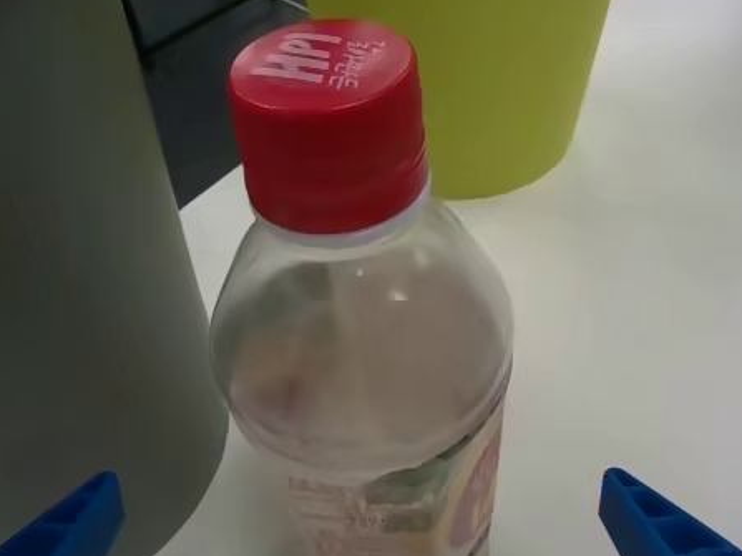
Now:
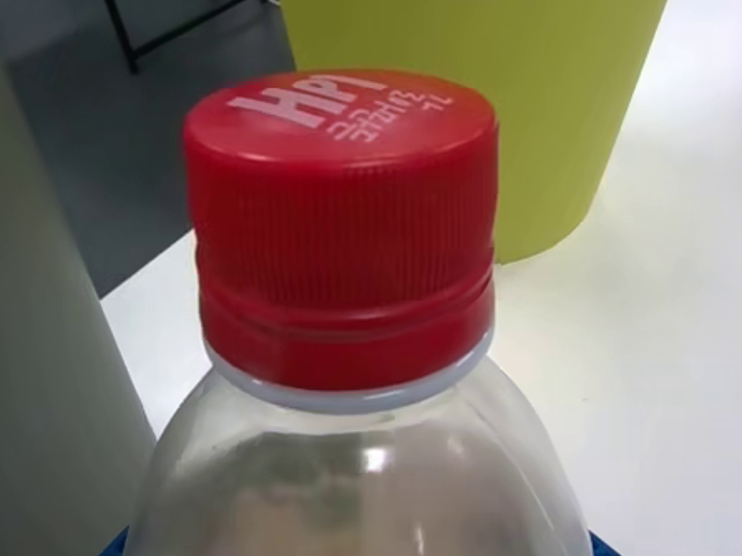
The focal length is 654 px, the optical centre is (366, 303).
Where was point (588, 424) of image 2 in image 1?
[559, 317]
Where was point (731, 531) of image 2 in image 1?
[672, 390]
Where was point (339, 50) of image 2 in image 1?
[346, 9]
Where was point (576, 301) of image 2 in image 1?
[552, 224]
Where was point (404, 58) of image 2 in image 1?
[399, 13]
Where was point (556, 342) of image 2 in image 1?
[534, 257]
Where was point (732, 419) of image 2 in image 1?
[679, 309]
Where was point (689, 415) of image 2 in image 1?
[643, 308]
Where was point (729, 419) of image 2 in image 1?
[676, 309]
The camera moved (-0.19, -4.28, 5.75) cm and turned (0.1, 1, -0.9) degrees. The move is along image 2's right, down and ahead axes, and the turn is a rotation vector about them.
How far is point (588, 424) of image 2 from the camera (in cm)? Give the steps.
Same point in image 1: (559, 317)
Lens distortion: small
Without the rotation = (559, 317) rotated by (-0.1, -1, 0.9) degrees = (546, 321)
Parallax in y = 321 - 424 = -103 px
Pixels from centre = 321 - 303 = 18 px
Depth = (focal length × move down - pixels from centre × move ahead) / parallax = (654 × (-4.28) - 18 × 5.75) / (-103) = (-2799.12 - 103.5) / (-103) = -2902.62 / (-103) = 28.2 cm
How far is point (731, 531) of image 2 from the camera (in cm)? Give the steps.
Same point in image 1: (672, 390)
Lens distortion: small
Without the rotation = (672, 390) rotated by (-0.1, -1, 0.9) degrees = (657, 395)
Parallax in y = 395 - 531 = -136 px
Pixels from centre = 395 - 303 = 92 px
Depth = (focal length × move down - pixels from centre × move ahead) / parallax = (654 × (-4.28) - 92 × 5.75) / (-136) = (-2799.12 - 529) / (-136) = -3328.12 / (-136) = 24.5 cm
